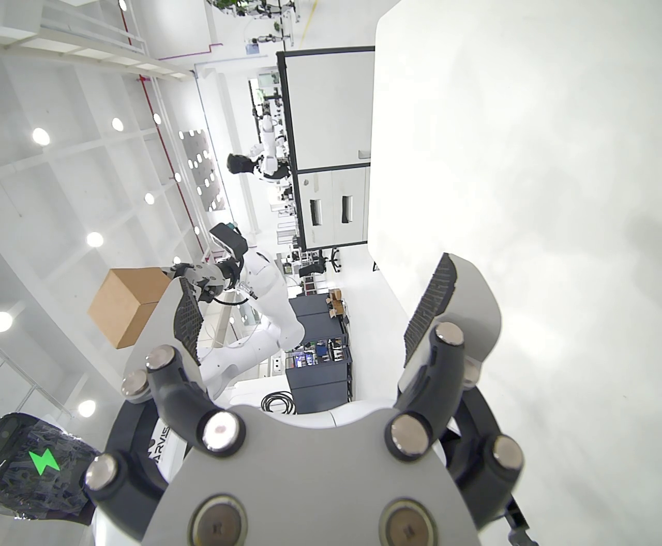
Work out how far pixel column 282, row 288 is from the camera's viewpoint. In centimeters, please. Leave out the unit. 62.9
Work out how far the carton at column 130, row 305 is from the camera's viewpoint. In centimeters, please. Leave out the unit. 32.6
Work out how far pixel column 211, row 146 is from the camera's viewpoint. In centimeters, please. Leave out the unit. 559.4
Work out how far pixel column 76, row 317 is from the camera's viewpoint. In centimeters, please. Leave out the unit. 316.0
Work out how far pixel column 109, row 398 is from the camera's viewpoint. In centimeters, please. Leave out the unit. 344.8
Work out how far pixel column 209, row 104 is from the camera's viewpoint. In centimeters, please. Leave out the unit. 520.1
